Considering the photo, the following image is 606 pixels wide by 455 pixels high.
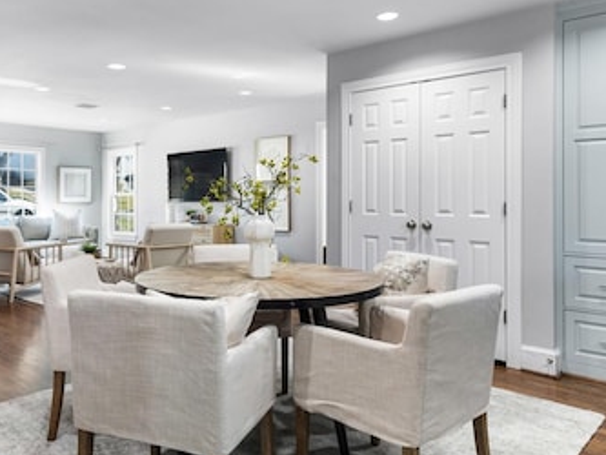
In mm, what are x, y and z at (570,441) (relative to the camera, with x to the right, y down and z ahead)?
(1184, 962, 2777)

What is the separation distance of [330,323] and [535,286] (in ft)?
5.06

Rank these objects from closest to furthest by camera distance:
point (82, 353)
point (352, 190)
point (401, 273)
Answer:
point (82, 353) < point (401, 273) < point (352, 190)

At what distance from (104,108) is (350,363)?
5911 mm

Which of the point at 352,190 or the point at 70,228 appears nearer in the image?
the point at 352,190

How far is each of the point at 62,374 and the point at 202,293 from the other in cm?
83

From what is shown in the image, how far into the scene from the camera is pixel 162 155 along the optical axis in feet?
27.3

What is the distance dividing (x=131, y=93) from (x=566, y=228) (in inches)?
176

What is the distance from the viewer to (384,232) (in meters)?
4.24

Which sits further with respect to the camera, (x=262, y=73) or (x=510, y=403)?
(x=262, y=73)

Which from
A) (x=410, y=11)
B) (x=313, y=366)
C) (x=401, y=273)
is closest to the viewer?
(x=313, y=366)

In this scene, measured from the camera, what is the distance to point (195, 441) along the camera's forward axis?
5.50ft

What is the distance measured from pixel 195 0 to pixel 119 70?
1.95m

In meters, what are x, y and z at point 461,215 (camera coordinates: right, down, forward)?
(1.05, -0.10, 3.94)

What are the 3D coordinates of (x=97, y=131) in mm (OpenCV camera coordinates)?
(-3690, -1715, 9069)

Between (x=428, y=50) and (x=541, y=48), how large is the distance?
726 mm

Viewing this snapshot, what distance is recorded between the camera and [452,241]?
3987 millimetres

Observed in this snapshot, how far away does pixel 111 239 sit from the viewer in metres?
9.25

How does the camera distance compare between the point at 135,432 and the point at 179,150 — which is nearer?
the point at 135,432

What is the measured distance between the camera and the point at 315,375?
2.05m

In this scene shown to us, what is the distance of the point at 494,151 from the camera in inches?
150

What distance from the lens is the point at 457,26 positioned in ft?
12.7

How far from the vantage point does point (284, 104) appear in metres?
6.91
